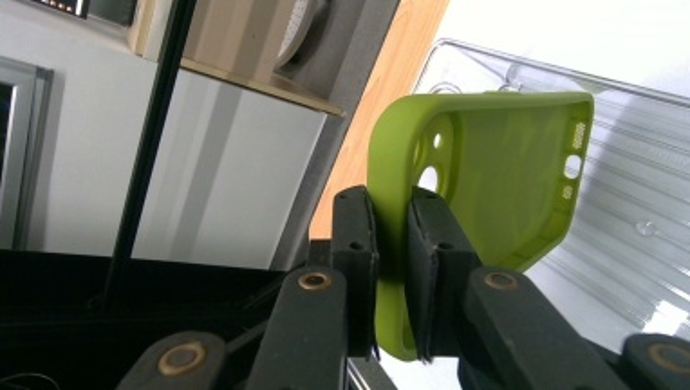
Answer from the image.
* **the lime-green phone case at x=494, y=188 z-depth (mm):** 145
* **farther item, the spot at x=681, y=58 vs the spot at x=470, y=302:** spot at x=681, y=58
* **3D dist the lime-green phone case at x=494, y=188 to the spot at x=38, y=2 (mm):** 1668
